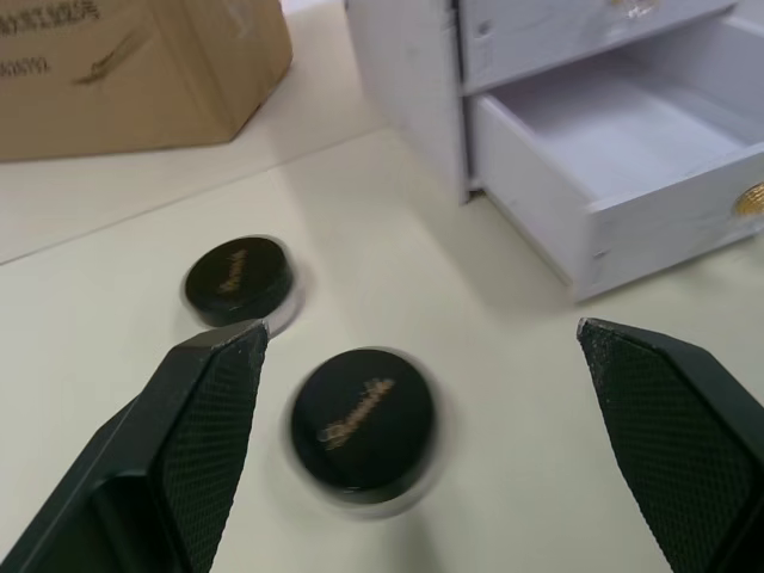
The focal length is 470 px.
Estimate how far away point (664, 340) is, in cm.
7.9
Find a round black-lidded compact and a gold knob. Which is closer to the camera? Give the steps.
Round black-lidded compact: pixel (364, 412), depth: about 15.4 cm
Gold knob: pixel (749, 205), depth: about 18.0 cm
Comparison: 15.4 < 18.0
Closer: round black-lidded compact
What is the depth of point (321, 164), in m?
0.324
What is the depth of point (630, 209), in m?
0.165
